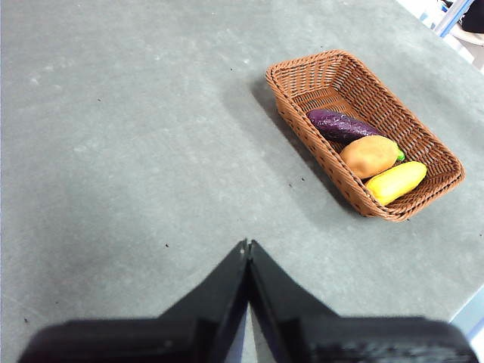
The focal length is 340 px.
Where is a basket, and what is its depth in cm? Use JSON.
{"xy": [302, 79], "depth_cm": 57.8}
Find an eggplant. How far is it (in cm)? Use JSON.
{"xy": [340, 125], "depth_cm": 51.6}
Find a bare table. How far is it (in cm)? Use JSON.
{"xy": [137, 136], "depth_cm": 46.9}
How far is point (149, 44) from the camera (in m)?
0.582
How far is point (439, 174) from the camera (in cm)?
50.3
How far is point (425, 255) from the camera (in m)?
0.472
